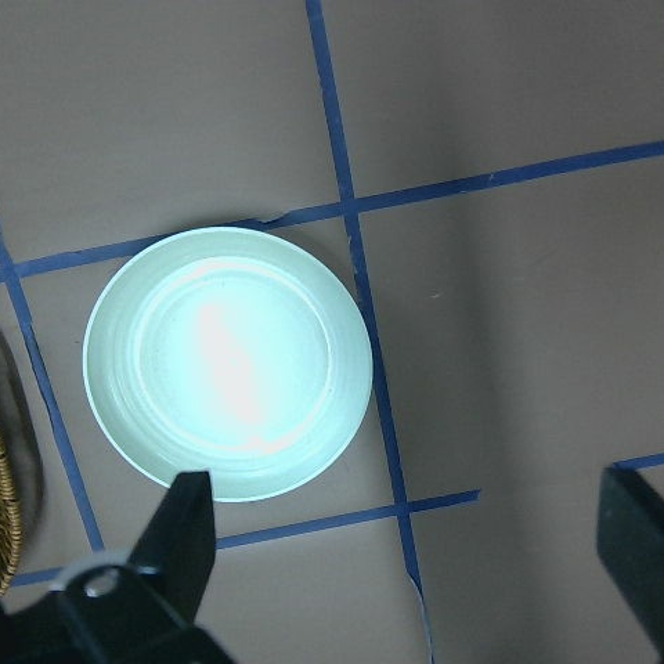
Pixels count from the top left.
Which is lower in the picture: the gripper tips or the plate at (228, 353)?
The gripper tips are lower in the picture.
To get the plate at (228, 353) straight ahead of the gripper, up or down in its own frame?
To aim directly at the plate at (228, 353), the end effector must shift, in its own frame, down.
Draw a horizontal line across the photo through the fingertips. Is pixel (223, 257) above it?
Yes.
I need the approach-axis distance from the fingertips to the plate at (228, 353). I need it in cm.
Projected onto the approach axis, the distance from the fingertips to the plate at (228, 353) comes to 29.7 cm.
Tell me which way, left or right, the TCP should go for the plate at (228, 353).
To bring the tool in line with the plate at (228, 353), nudge it left.
